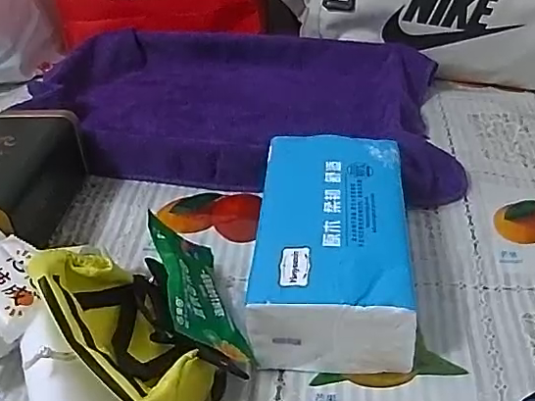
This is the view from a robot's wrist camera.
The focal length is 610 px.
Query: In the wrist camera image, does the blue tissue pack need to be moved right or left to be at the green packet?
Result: Left
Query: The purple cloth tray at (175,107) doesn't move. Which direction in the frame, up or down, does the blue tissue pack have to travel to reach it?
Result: Up
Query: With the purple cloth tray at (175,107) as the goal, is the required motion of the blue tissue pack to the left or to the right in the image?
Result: Left
